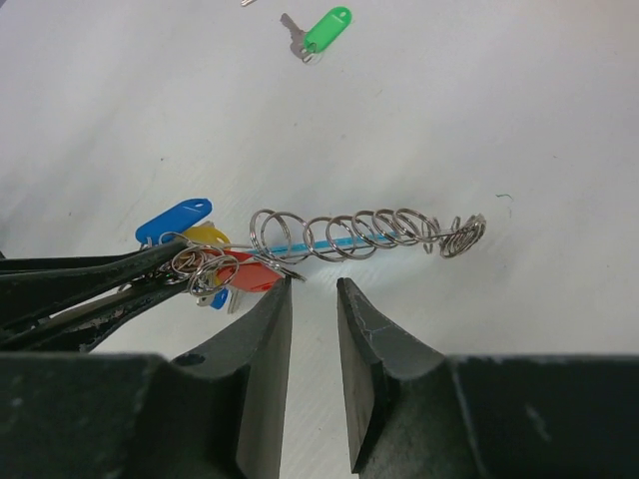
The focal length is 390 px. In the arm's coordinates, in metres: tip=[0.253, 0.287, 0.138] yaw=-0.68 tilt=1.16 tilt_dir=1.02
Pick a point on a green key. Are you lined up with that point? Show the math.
Green key: pixel (335, 20)
Going straight down, the gripper lands at: (367, 309)
Error right in the image ≈ -0.018 m
Error up in the image ≈ 0.239 m
Image right, in the arm's axes = (cos(yaw), sin(yaw)) = (cos(-0.68), sin(-0.68)) = (0.778, -0.629)
Image up, in the arm's axes = (-sin(yaw), cos(yaw)) = (0.629, 0.778)
Move = error right × image right + error up × image up = -0.018 × (0.778, -0.629) + 0.239 × (0.629, 0.778) = (0.136, 0.197) m
Target = tip + move = (0.253, 0.287) + (0.136, 0.197) = (0.389, 0.484) m
Length of the move = √(0.136² + 0.197²) = 0.239 m
Lined up (within 0.02 m)? 0.239 ≥ 0.02, so no
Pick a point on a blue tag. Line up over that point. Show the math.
Blue tag: pixel (178, 219)
Going straight down, the gripper lands at: (367, 309)
Error right in the image ≈ -0.069 m
Error up in the image ≈ 0.034 m
Image right, in the arm's axes = (cos(yaw), sin(yaw)) = (cos(-0.68), sin(-0.68)) = (0.778, -0.629)
Image up, in the arm's axes = (-sin(yaw), cos(yaw)) = (0.629, 0.778)
Move = error right × image right + error up × image up = -0.069 × (0.778, -0.629) + 0.034 × (0.629, 0.778) = (-0.032, 0.070) m
Target = tip + move = (0.253, 0.287) + (-0.032, 0.070) = (0.221, 0.357) m
Length of the move = √((-0.032)² + 0.070²) = 0.077 m
Lined up before the move (within 0.02 m)? 0.077 ≥ 0.02, so no
